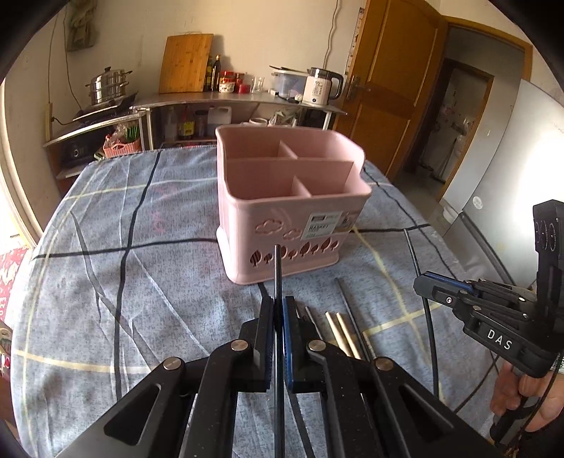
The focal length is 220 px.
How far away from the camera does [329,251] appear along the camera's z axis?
0.26 meters

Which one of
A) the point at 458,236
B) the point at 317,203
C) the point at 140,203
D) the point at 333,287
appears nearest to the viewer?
the point at 317,203

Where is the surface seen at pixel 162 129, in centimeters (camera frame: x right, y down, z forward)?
(-77.0, -77.1, 112.0)

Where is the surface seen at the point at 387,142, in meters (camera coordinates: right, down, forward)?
(0.856, -0.826, 1.421)

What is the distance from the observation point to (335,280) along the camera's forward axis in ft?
0.84

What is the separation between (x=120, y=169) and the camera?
349 millimetres

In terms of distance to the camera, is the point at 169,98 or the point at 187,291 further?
the point at 169,98

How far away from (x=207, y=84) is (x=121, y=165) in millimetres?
1137

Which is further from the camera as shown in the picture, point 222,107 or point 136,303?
point 222,107

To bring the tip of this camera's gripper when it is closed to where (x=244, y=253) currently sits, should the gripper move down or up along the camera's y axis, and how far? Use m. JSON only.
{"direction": "up", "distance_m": 0.029}

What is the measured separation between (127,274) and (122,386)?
0.424 ft

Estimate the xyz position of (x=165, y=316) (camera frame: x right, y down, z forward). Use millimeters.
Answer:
(-114, 69, 187)

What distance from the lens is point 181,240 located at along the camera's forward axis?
256 millimetres

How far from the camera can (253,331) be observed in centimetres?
9.2

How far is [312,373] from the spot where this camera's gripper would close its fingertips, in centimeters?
6.4

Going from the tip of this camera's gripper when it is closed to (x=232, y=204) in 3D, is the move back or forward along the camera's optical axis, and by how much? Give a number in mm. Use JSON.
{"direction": "forward", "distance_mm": 32}

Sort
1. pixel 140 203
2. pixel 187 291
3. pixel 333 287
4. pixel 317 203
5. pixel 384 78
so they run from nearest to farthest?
pixel 317 203
pixel 187 291
pixel 333 287
pixel 140 203
pixel 384 78

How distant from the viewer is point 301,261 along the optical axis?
251 millimetres

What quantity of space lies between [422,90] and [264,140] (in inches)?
70.40

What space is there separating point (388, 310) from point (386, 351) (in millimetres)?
55

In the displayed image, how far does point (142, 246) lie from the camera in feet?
0.78

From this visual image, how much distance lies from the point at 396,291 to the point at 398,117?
162.9cm

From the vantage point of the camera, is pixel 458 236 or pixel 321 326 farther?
pixel 458 236

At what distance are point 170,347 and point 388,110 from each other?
1.74 meters

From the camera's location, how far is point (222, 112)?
3.906ft

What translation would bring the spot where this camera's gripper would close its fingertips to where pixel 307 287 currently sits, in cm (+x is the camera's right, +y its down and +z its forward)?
(3.2, 1.2, 11.3)

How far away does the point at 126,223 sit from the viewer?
0.839ft
